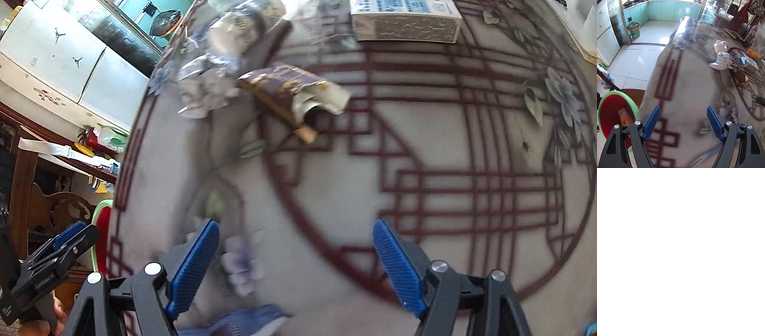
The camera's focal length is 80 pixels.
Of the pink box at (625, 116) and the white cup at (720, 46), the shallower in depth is the white cup.
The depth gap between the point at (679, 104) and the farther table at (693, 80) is 3.2 centimeters.
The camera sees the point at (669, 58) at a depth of 23.5 centimeters.
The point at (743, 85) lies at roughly 23.6 centimeters from the camera.
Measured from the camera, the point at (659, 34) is 146.1 centimeters away.
